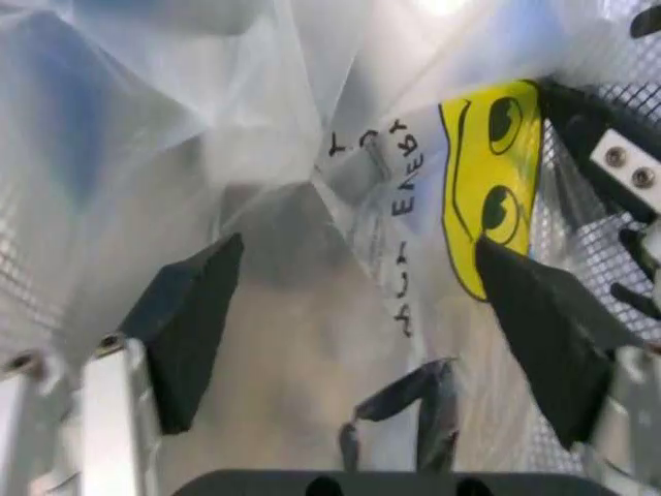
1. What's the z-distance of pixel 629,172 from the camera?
12.0 cm
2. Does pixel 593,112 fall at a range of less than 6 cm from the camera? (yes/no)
no
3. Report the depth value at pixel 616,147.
12.3 cm
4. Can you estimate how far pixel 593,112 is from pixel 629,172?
2.2 cm
